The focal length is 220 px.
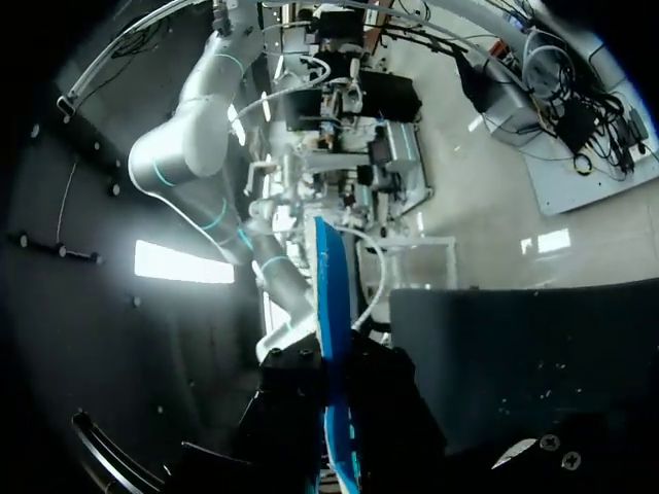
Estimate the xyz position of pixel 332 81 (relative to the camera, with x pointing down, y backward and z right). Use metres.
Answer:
(-2.745, -2.695, -0.063)

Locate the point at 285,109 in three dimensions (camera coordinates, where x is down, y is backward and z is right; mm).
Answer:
(-1335, -1669, -467)

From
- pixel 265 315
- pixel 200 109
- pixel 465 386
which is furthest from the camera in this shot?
pixel 265 315

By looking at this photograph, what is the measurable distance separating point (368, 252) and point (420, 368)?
0.910 metres

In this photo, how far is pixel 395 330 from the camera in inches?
23.63

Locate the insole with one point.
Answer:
(332, 310)

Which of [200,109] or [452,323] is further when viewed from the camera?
[452,323]

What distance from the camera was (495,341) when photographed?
0.693 feet

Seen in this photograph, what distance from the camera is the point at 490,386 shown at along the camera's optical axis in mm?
201

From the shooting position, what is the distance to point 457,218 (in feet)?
4.270

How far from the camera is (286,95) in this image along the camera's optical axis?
1510 millimetres

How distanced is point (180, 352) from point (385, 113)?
13.379ft

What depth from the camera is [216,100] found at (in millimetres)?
247

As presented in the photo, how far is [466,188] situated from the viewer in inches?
45.64

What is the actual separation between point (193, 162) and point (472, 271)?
56.32 inches

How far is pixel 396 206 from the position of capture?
218.5cm

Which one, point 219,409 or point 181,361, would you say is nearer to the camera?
point 181,361

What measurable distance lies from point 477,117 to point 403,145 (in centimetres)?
77.0
